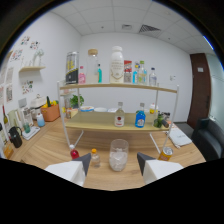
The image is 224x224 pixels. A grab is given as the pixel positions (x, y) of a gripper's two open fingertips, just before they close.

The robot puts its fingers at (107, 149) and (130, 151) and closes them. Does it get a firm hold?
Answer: Yes

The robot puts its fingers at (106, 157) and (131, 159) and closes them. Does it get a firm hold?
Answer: No

